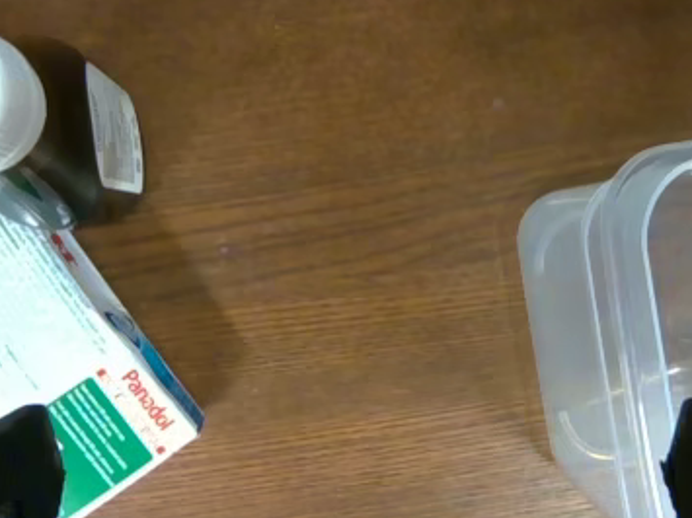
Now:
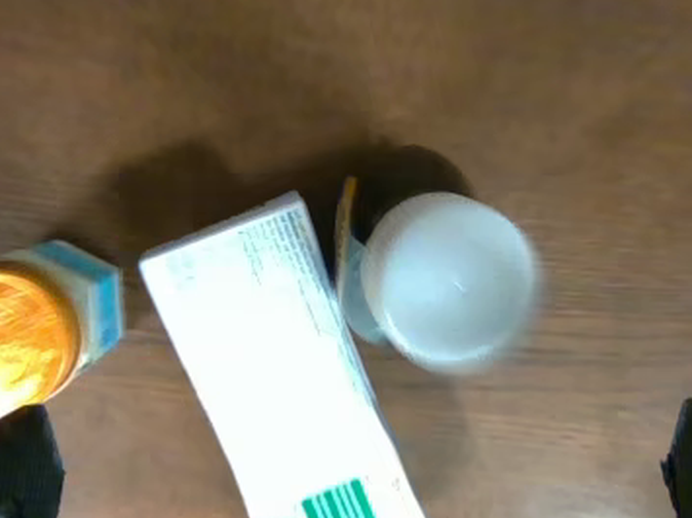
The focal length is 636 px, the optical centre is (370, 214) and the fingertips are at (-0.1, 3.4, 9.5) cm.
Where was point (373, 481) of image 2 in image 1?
[107, 378]
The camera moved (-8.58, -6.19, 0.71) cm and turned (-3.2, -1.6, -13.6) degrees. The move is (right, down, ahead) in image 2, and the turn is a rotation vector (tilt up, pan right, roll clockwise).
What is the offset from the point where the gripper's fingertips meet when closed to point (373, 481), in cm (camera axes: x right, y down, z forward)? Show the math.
Match in image 1: (107, 378)
Lens distortion: small
Without the rotation = (107, 378) rotated by (3.2, 1.6, 13.6) degrees = (104, 277)
Shift in x = 104 - 373 = -269 px
Pixels from centre = 104 - 370 = -266 px
Depth = (focal length * move right - pixels from centre * move ahead) / shift = (636 * (-8.58) - (-266) * 0.71) / (-269) = (-5456.88 - (-188.86)) / (-269) = -5268.02 / (-269) = 19.6 cm
Right of the camera = (x - centre x) * depth / focal length = (373 - 370) * 19.6 / 636 = 0.1 cm
Down from the camera = (y - centre y) * depth / focal length = (481 - 214) * 19.6 / 636 = 8.2 cm
Offset = (right, down, depth) - fingertips = (0.1, 8.2, 19.6) - (-0.1, 3.4, 9.5) = (0.2, 4.8, 10.1) cm
Between the fingers? no
